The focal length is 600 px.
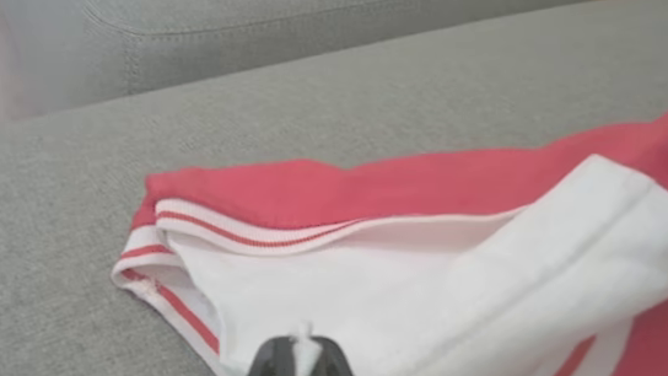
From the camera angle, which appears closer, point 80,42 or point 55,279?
point 55,279

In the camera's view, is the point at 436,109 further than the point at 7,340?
Yes

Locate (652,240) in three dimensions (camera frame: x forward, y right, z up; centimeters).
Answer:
(14.8, 7.6, -1.3)

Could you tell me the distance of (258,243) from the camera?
18.1 centimetres

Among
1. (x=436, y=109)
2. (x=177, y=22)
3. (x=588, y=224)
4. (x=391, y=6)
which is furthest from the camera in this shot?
(x=391, y=6)

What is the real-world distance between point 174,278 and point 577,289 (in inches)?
4.68

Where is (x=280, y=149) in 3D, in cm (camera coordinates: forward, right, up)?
(27.0, -2.4, 1.6)

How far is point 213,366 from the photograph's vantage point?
0.17m

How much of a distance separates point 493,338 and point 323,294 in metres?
0.05

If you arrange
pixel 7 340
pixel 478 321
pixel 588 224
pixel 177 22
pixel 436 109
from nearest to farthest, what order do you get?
1. pixel 478 321
2. pixel 588 224
3. pixel 7 340
4. pixel 436 109
5. pixel 177 22

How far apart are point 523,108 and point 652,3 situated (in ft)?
0.77

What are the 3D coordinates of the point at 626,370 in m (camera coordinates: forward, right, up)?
(0.167, 0.083, -0.051)

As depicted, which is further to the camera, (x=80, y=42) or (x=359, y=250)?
(x=80, y=42)

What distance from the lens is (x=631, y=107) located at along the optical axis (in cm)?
31.3

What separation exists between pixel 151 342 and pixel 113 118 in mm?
160

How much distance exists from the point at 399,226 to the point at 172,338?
0.253ft

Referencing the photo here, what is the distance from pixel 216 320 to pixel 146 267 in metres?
0.04

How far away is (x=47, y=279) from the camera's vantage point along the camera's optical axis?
0.648 feet

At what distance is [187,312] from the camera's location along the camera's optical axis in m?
0.18

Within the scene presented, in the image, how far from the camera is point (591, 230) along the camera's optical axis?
148 millimetres

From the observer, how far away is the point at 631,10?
0.45 meters

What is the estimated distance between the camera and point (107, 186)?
24.5cm

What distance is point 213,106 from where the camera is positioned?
312 millimetres
